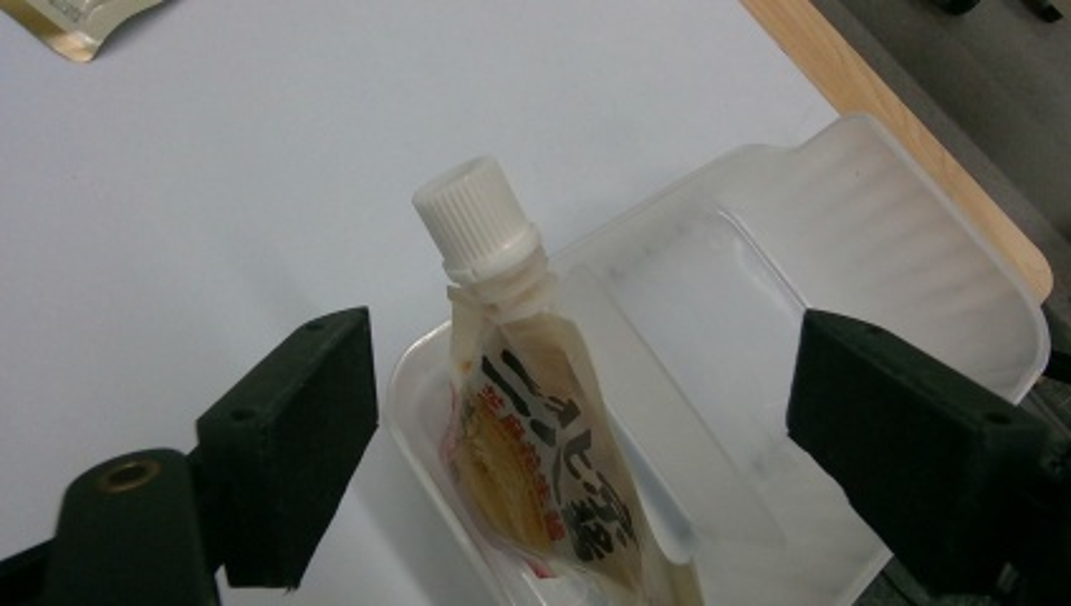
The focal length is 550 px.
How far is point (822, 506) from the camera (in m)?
0.248
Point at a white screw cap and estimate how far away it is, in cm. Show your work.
Pixel: (473, 220)
Endpoints: (451, 170), (502, 271)
Span in pixels = √((502 − 451)² + (271 − 170)²) = 113 px
Real span ≈ 1.9 cm
Depth = focal length × real span / span in pixels = 550 × 1.9 / 113 = 9.2 cm
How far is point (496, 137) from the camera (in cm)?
29.6
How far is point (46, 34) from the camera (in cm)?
25.7
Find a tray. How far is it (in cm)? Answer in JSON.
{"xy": [885, 228], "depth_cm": 25.1}
